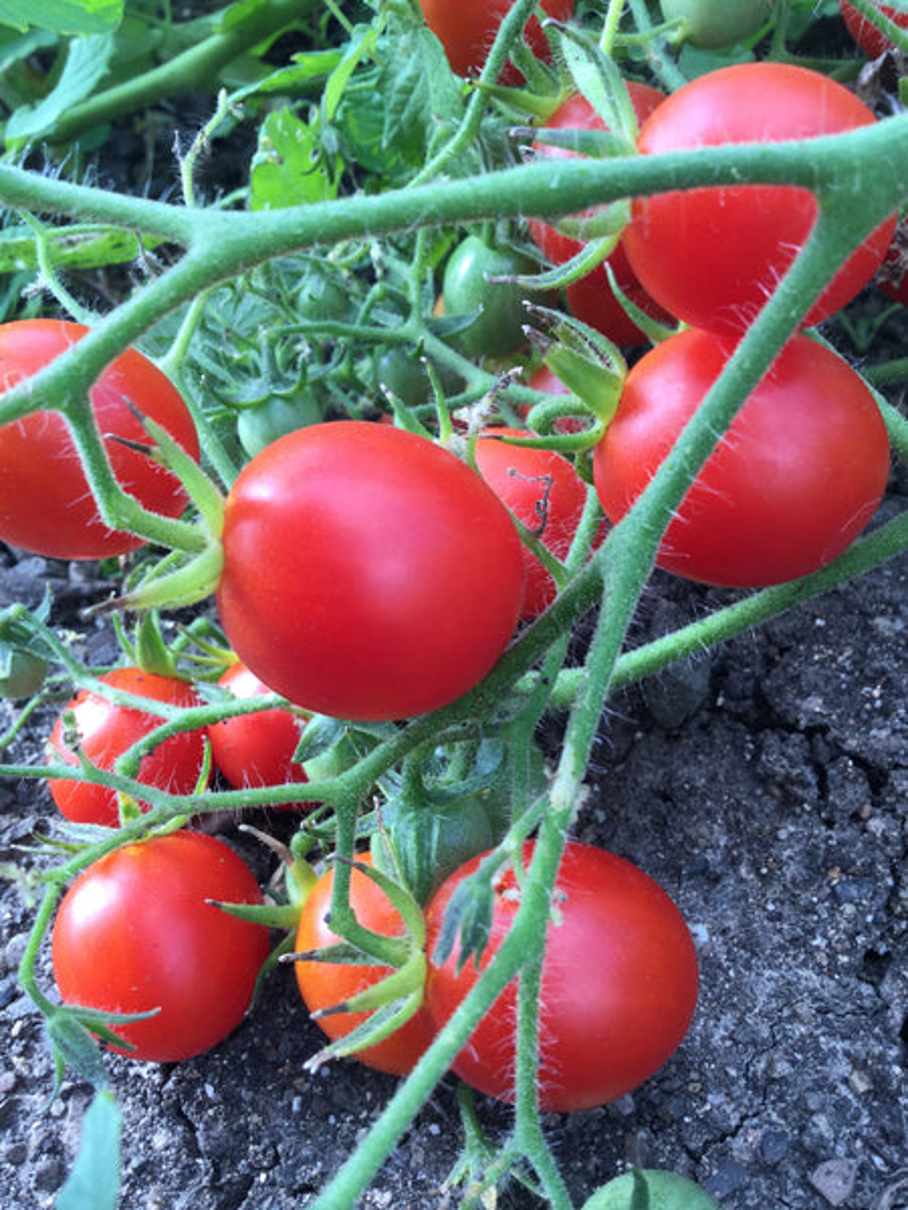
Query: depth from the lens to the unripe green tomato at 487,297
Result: 259 mm
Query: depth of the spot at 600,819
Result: 257 mm
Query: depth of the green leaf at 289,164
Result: 267 mm
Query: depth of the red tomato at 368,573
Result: 193 mm
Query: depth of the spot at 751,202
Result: 195 mm
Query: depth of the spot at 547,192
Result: 181 mm
